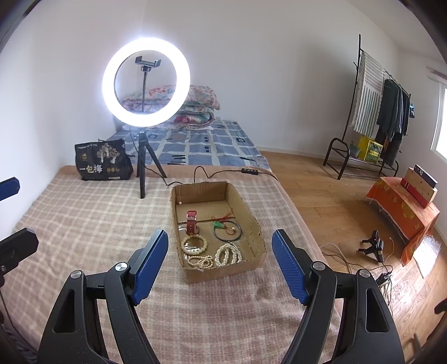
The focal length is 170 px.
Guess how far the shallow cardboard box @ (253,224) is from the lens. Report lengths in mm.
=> 378 millimeters
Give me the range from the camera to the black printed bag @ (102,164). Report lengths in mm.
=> 517 millimeters
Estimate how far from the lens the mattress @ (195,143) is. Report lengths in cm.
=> 97 centimeters
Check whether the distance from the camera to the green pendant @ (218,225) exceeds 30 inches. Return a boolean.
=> false
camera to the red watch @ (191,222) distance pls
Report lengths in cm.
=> 36 centimeters
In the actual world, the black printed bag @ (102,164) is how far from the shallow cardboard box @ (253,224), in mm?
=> 548 millimeters
